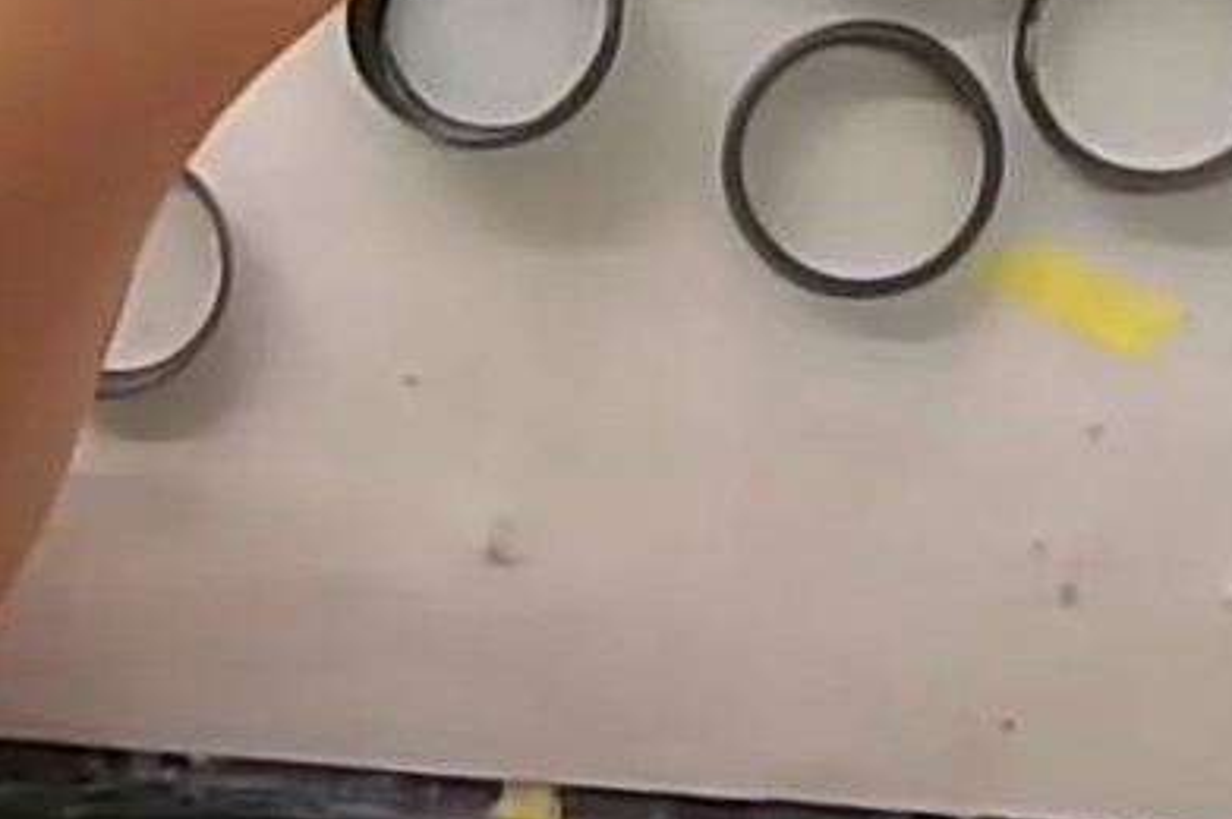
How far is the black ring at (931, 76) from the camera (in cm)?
36.4
